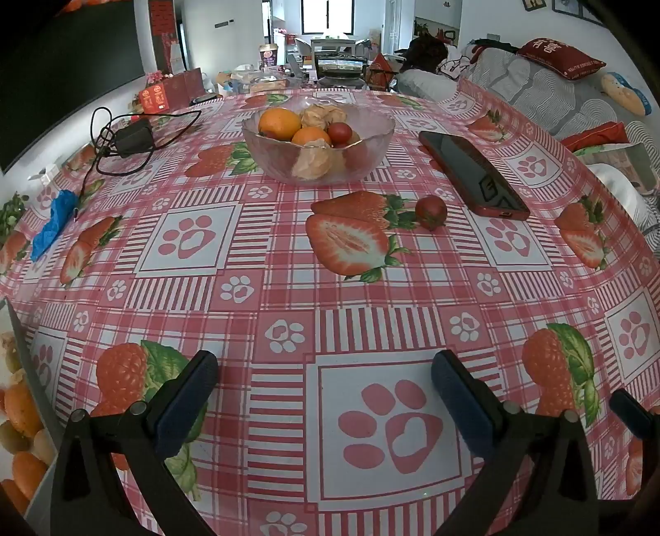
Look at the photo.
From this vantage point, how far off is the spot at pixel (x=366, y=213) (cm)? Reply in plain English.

Along the camera's viewing axis, the spot at pixel (x=366, y=213) is 17.1 cm out.

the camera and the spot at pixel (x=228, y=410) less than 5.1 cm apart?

no

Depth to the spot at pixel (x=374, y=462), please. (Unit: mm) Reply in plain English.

The spot at pixel (x=374, y=462) sits 84 mm from the camera.

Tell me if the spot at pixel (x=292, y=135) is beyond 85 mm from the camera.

yes

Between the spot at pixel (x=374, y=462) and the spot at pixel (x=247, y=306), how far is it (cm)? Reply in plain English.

Measured in 3D, the distance from the spot at pixel (x=247, y=306) to the spot at pixel (x=374, y=462) is 9.8 cm.

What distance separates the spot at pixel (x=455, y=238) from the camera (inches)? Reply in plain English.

The spot at pixel (x=455, y=238) appears at a camera distance of 6.3 in.

